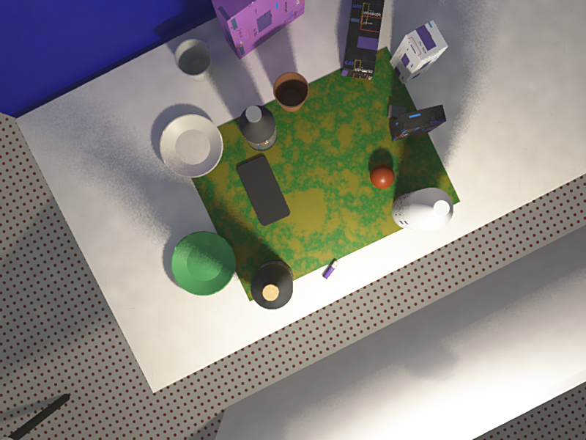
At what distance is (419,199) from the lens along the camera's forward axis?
1.210m

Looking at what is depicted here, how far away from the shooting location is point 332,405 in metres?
1.569

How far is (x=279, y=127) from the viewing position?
1459mm

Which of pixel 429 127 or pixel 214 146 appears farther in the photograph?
pixel 214 146

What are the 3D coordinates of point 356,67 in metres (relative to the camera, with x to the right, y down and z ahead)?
(0.147, -0.354, 1.393)

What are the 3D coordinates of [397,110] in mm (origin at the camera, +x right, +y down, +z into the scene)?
(250, -262, 1439)

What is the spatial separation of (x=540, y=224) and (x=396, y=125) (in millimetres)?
1005

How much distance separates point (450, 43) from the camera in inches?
57.52

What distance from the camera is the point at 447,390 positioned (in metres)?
1.296

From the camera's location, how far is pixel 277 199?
57.09 inches

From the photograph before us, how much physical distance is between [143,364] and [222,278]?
286mm

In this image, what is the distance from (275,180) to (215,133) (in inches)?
7.17

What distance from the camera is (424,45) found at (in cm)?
124.8

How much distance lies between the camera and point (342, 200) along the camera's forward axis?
4.785 ft

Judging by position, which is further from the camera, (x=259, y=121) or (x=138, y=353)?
(x=138, y=353)

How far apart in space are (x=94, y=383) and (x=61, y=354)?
0.155 m

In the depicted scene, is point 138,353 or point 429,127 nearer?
point 429,127
